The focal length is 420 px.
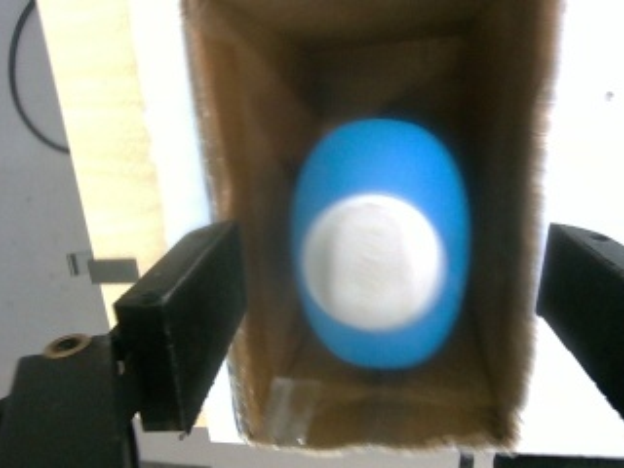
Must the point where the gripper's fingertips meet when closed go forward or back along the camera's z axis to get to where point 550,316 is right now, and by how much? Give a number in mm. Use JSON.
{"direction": "back", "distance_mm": 19}

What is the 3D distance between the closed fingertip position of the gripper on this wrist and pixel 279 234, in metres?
0.083

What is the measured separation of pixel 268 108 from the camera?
0.586 feet

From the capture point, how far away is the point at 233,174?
0.461 feet

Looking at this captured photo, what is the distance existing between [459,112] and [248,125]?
6.25 inches

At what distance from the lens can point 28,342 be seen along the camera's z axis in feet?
4.086

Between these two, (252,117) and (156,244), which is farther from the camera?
(156,244)

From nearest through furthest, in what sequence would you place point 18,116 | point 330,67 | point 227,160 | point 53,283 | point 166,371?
point 166,371, point 227,160, point 330,67, point 18,116, point 53,283

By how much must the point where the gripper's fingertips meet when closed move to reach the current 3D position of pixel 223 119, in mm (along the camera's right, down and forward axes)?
(-47, -43, 23)

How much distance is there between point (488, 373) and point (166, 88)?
27.8 cm

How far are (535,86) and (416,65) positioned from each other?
0.168m

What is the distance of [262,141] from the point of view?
170 millimetres

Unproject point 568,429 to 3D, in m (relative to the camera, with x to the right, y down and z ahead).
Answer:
(0.188, 0.144, 0.293)

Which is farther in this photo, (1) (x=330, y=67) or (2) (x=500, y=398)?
(1) (x=330, y=67)

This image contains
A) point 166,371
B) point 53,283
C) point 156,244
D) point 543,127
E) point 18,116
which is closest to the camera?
point 166,371

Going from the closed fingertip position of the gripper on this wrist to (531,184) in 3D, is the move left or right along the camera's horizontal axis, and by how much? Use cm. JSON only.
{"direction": "right", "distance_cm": 4.2}

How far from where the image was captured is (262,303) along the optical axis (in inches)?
6.53

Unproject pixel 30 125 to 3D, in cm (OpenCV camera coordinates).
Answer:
(-67.4, -26.1, 107.5)

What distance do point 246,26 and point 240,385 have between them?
0.423 ft

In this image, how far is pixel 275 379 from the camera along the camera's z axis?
6.81 inches

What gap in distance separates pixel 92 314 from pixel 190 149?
102.5 cm

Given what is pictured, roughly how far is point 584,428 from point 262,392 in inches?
10.41

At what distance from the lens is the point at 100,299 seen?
115.5 centimetres

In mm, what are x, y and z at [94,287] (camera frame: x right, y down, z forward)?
(-561, 139, 1149)

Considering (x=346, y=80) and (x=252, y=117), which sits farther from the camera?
(x=346, y=80)

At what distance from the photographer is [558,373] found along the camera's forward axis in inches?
11.23

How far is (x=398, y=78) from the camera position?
266 mm
